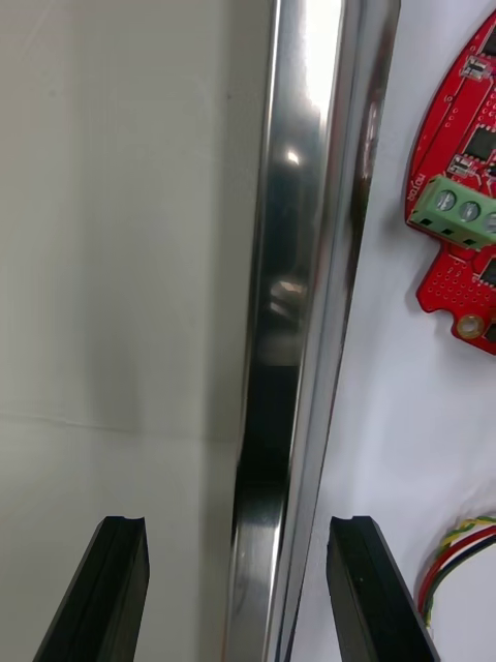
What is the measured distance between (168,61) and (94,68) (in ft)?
0.056

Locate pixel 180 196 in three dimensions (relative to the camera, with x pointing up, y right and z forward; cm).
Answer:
(3.2, -1.4, 9.8)

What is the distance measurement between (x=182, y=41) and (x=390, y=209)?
0.059 m

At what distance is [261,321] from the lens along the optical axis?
0.072 metres

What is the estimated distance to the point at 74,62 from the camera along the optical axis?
90 millimetres

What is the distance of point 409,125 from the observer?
0.289 feet

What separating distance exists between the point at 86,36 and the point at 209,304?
6.6cm

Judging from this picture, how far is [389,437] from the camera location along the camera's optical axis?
0.368ft

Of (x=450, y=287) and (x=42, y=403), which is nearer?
(x=450, y=287)

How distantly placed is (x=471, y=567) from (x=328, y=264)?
0.371ft

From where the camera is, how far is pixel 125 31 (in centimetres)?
8.8

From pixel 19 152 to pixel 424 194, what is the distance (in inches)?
3.71

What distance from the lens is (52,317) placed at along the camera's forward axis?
0.360 feet

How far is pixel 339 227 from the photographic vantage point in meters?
0.079

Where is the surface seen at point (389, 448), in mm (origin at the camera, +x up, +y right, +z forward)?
(-33, 42, 113)

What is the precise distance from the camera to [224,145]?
0.307 feet

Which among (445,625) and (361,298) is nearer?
(361,298)

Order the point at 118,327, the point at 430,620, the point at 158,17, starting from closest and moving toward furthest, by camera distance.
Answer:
the point at 158,17
the point at 118,327
the point at 430,620

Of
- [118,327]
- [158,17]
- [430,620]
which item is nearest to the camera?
[158,17]

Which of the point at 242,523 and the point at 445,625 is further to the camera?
the point at 445,625

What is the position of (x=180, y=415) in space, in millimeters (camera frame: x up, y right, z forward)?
(-24, -17, 117)

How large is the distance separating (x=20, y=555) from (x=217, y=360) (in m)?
0.102

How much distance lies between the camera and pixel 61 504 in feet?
0.427
